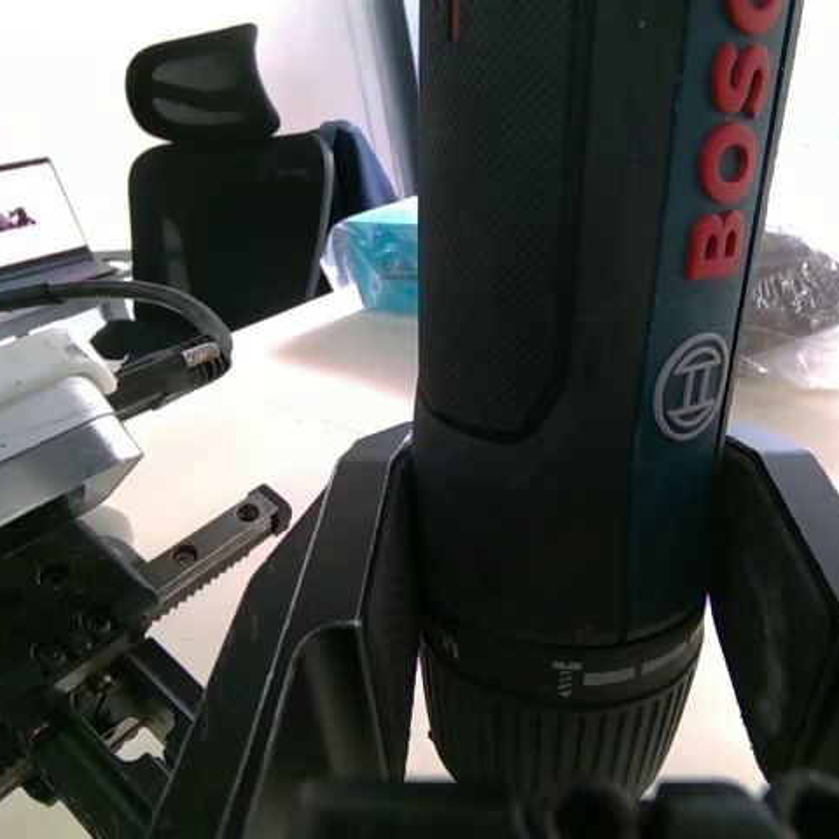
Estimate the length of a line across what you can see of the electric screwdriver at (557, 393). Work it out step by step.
True size ~ 3.3 cm
Endpoints: (418, 390), (727, 397)
Size in the image = sqrt((727 - 418)**2 + (397 - 390)**2) = 309 px
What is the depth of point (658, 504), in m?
0.070
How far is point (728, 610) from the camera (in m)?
0.078
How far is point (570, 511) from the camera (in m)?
0.070
